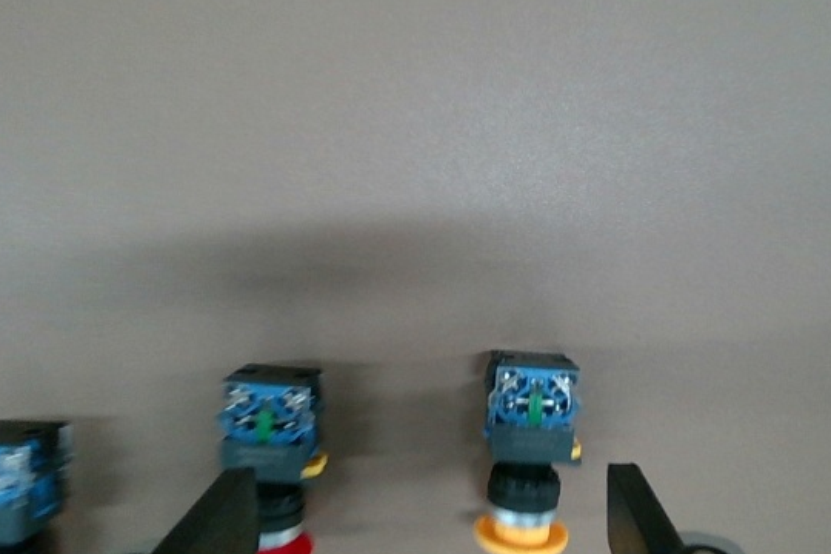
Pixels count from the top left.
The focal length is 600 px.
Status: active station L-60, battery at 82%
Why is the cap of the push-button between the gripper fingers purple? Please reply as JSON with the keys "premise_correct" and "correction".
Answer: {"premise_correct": false, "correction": "The cap is not purple; it is yellow-orange."}
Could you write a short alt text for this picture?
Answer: Push-button switches with blue and black bodies lie on a plain grey surface, with dark gripper fingers at the bottom edge.
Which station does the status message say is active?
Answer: The active station is L-60.
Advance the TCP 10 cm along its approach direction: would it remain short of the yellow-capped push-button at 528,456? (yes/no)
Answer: No
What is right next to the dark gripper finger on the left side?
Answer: The push-button with the red cap is right next to the left gripper finger.
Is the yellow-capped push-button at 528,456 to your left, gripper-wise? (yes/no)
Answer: No
